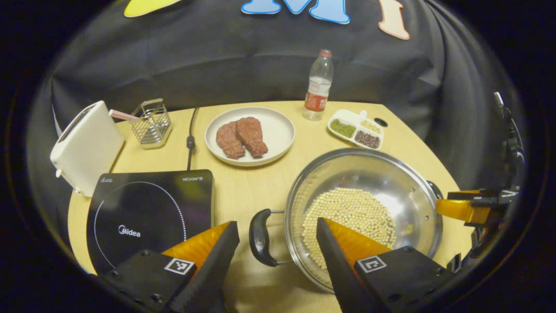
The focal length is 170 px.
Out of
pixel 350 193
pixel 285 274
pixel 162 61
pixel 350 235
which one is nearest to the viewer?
pixel 350 235

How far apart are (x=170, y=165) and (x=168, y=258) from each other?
0.299 metres

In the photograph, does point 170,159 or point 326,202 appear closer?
point 326,202

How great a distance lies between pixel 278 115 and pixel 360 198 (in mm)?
299

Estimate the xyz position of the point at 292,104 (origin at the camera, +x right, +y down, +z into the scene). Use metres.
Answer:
(0.048, -0.197, 0.528)

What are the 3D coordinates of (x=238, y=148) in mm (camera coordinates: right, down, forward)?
(-81, -18, 334)

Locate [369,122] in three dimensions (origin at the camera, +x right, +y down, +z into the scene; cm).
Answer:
(28.0, -11.6, 44.2)

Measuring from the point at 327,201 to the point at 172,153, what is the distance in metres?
0.351

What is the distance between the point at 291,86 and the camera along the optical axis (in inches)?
19.75

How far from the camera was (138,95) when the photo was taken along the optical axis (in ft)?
1.227

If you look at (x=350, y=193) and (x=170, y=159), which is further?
(x=170, y=159)

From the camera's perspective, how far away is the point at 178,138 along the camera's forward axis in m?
0.374

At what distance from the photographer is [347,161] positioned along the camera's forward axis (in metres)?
0.267

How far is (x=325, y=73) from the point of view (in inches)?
14.04

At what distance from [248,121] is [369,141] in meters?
0.312

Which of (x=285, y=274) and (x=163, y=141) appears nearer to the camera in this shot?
(x=285, y=274)

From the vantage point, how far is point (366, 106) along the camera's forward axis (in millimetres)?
563

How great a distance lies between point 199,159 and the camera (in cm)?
32.9

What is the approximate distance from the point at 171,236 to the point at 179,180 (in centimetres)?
10.2

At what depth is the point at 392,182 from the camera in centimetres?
25.7

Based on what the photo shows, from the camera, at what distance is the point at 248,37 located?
0.341 meters

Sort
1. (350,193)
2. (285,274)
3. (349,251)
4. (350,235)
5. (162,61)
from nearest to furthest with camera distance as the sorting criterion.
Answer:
(349,251)
(350,235)
(285,274)
(350,193)
(162,61)

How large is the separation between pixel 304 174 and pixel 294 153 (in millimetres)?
139
